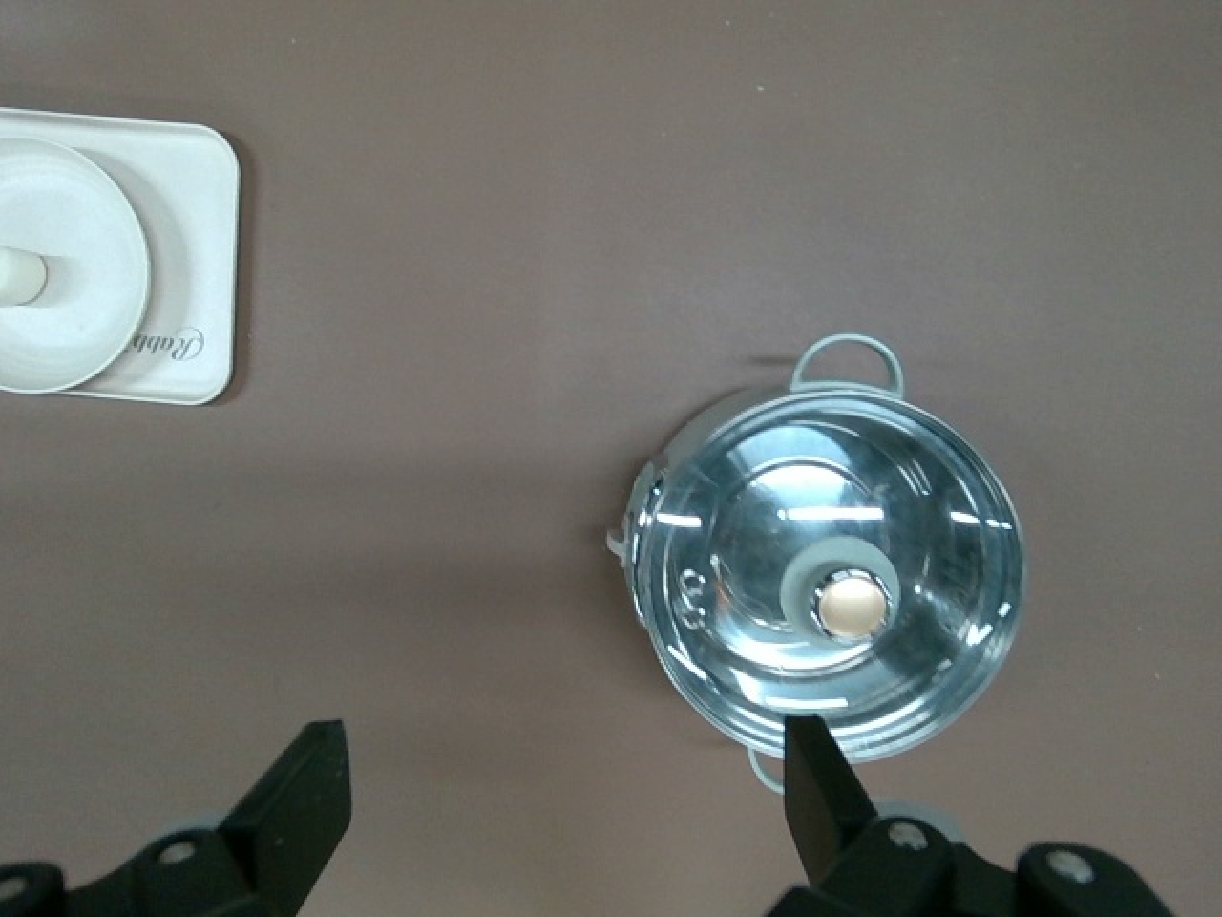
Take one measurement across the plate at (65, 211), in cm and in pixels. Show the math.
Actual span ≈ 18.6 cm
Edges: (75, 151), (75, 384)
Span in pixels = 384 - 151 = 233 px
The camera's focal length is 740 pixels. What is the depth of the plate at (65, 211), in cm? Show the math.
Distance from the camera = focal length · actual span / span in pixels = 740 · 18.6 / 233 = 59.1 cm
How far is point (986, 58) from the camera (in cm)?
55.4
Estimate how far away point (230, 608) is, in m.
0.62
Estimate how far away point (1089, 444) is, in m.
0.58
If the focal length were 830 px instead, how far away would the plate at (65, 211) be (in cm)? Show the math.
Distance from the camera = focal length · actual span / span in pixels = 830 · 18.6 / 233 = 66.3 cm
